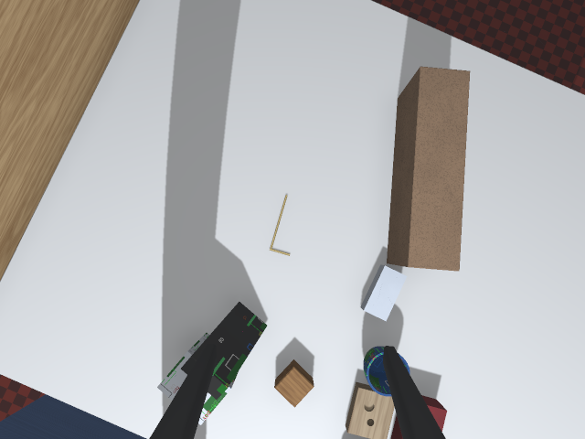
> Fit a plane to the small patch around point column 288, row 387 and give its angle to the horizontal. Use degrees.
0
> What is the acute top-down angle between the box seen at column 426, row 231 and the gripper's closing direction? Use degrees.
86
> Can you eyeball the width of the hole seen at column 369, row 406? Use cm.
1.4
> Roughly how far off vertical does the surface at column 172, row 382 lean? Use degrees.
90
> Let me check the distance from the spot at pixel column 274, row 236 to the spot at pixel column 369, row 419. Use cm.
28.6
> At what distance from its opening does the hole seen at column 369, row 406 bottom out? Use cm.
0.5
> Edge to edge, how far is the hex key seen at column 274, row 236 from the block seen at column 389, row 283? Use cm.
12.4
